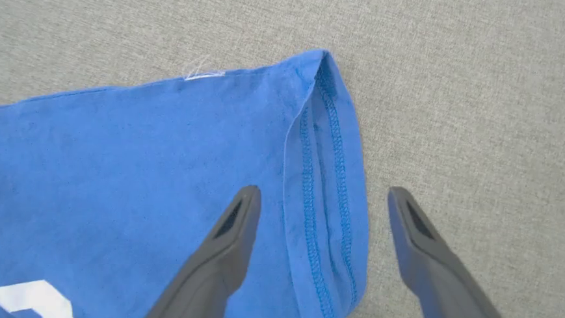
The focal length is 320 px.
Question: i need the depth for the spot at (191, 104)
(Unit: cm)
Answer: The spot at (191, 104) sits about 21.8 cm away.

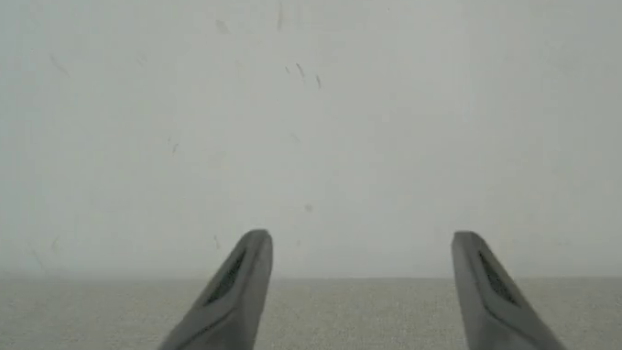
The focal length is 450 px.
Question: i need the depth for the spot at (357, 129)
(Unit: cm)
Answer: The spot at (357, 129) sits about 50.5 cm away.

